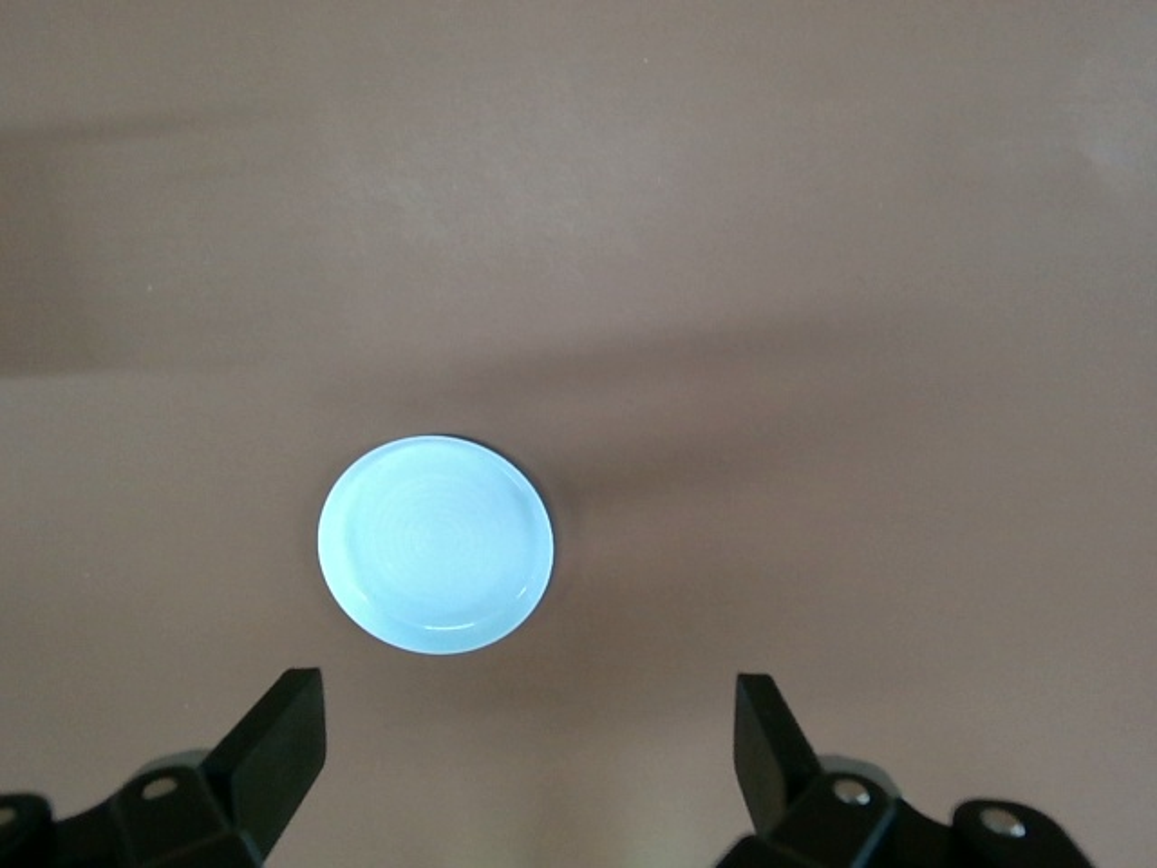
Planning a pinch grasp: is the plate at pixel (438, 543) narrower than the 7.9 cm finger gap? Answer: No.
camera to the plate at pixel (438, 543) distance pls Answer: Roughly 56.7 cm.
